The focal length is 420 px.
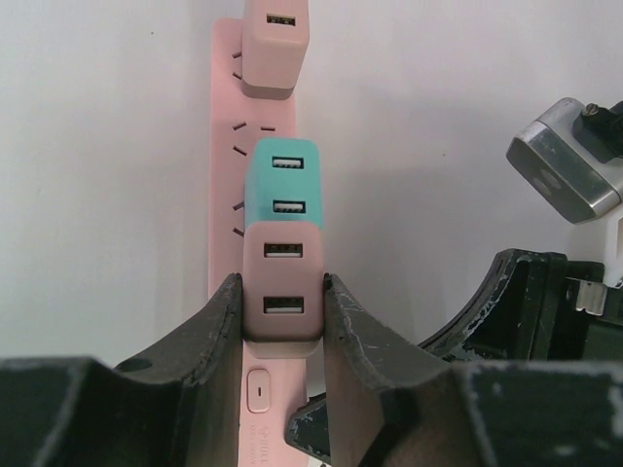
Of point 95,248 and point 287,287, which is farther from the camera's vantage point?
point 95,248

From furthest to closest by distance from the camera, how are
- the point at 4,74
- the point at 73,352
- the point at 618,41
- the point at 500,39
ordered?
the point at 618,41
the point at 500,39
the point at 4,74
the point at 73,352

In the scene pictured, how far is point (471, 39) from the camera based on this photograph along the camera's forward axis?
0.962ft

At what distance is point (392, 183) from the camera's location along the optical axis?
0.828 ft

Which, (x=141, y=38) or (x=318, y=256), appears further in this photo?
(x=141, y=38)

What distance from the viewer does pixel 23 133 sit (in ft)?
0.699

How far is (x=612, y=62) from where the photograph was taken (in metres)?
0.315

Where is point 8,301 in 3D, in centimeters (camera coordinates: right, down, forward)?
(-14.6, 3.3, 19.3)

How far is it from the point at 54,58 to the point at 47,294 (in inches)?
5.22

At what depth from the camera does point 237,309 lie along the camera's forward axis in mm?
113

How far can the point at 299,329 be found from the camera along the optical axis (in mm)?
125

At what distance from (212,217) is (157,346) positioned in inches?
4.31

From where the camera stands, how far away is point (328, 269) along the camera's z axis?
0.757ft

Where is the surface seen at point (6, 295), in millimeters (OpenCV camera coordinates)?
(-148, 30, 193)

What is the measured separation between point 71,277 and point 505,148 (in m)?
0.267

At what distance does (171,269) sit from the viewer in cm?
21.3

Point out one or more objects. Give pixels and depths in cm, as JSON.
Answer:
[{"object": "power strip", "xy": [224, 196], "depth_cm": 19.0}, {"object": "white counter", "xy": [21, 175], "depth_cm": 20.8}, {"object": "teal plug", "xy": [288, 184], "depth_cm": 15.0}]

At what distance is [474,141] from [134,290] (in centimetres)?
22.2
